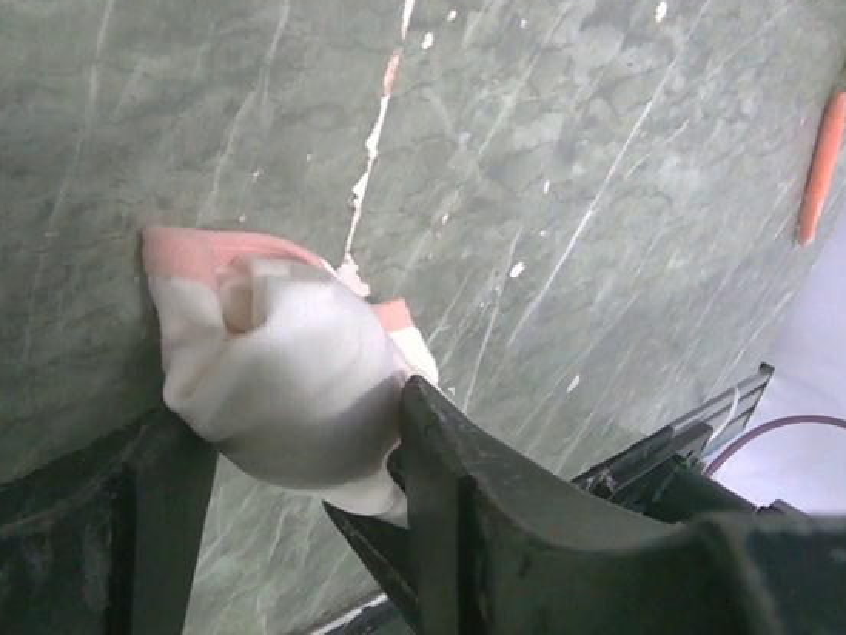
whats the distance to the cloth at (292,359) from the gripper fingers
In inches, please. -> 1.2 inches.
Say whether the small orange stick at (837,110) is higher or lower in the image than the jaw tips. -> Higher.
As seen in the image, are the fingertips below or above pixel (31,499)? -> Above.
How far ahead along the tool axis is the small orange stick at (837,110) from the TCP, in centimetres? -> 25.5 centimetres.
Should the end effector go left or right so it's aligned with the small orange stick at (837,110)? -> Right.
